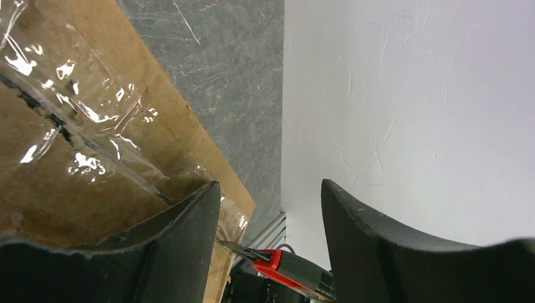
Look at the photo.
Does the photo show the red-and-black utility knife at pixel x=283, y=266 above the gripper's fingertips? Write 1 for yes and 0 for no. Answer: 0
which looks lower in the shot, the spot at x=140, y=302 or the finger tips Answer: the spot at x=140, y=302
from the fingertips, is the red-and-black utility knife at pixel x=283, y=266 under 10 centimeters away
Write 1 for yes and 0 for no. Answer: 1
